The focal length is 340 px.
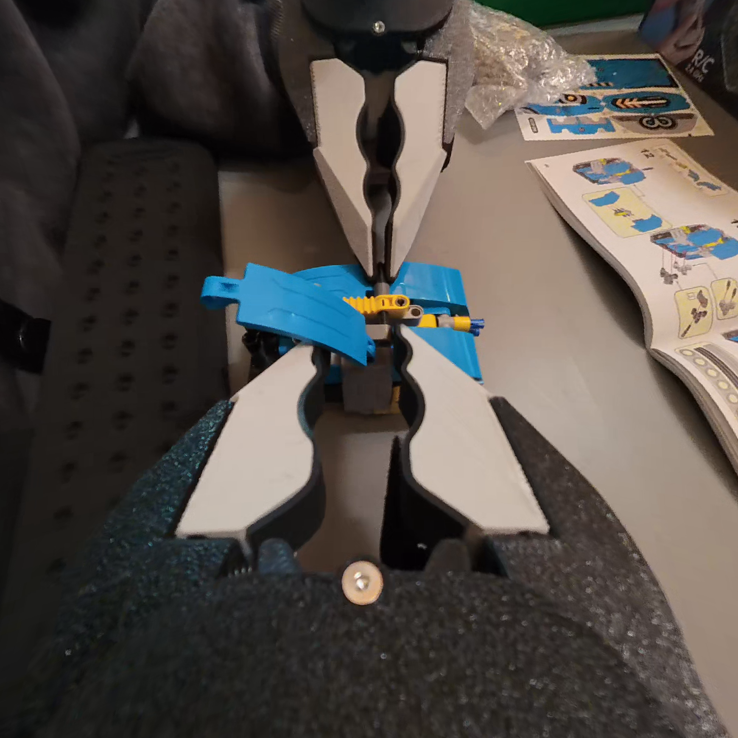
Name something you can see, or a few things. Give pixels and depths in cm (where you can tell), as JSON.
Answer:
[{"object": "blue brick model", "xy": [356, 309]}, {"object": "desk", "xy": [577, 398], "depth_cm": 20.6}, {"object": "raised blue panel", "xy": [294, 309], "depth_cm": 11.5}]

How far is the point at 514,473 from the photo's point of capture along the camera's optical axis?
0.073 metres

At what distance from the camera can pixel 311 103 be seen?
0.511ft

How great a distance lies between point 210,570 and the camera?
0.187 feet

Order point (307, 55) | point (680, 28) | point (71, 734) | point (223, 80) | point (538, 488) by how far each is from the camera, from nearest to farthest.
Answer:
1. point (71, 734)
2. point (538, 488)
3. point (307, 55)
4. point (223, 80)
5. point (680, 28)

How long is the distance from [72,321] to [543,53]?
1.328 feet

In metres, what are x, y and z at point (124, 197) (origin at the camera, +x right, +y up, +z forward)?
(-0.173, 0.121, 0.239)

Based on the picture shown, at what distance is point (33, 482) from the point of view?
0.538 feet

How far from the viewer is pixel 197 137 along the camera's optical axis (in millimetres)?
270

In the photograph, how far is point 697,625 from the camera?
0.529ft

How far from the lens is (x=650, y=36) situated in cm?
35.3

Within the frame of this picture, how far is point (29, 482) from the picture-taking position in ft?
0.538

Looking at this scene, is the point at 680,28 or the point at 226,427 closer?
the point at 226,427

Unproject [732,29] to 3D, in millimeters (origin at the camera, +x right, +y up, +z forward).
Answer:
(313, 291, 292)

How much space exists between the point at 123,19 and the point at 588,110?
39.4 cm

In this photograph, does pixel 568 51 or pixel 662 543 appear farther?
pixel 568 51

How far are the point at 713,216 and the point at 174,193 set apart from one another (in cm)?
38.4

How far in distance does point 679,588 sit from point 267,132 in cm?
37.9
